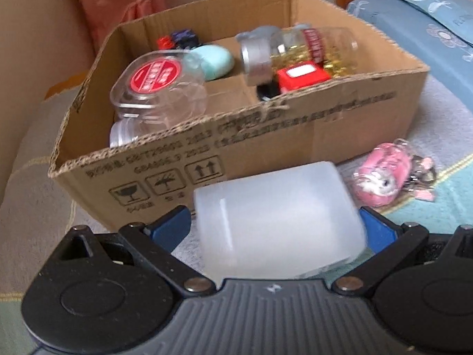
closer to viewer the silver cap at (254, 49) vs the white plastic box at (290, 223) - the white plastic box
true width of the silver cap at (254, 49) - 2 cm
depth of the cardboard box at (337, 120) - 15 cm
